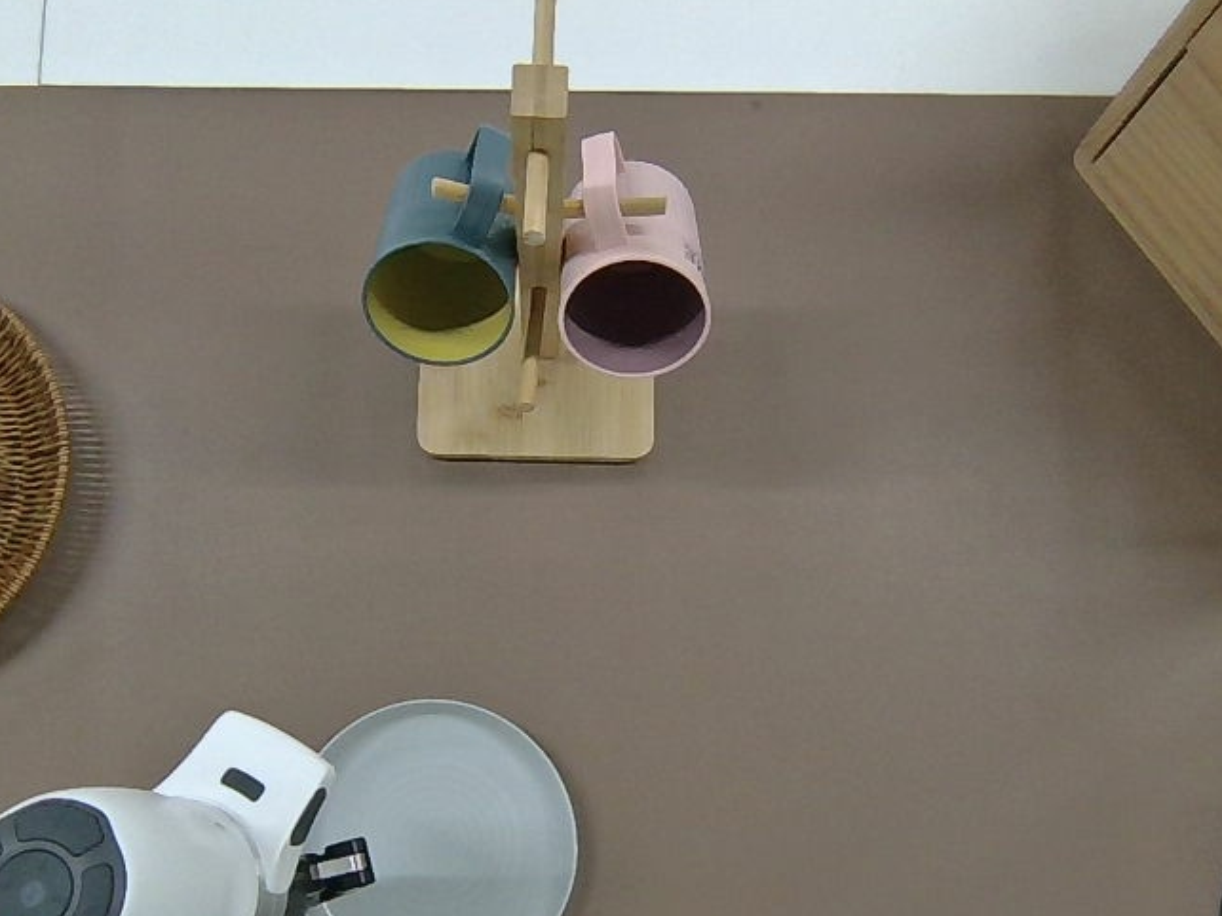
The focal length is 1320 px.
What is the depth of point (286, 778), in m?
0.65
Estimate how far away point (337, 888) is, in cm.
77.1
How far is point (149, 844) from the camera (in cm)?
51.5
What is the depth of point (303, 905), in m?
0.70
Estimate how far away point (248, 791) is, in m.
0.64
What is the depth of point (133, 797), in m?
0.54
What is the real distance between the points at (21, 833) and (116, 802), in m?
0.04
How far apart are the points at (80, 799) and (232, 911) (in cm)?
10.5
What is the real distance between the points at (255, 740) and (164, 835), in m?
0.12
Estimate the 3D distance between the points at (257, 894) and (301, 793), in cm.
5.4
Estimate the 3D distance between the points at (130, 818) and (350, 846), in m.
0.24
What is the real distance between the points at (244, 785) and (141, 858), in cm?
13.2
